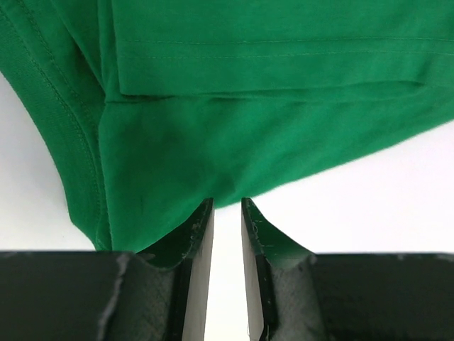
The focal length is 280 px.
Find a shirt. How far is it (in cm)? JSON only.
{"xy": [247, 128], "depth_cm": 14.9}
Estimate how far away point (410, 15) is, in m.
0.14
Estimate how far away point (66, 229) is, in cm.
16.6
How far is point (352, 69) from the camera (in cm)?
13.8
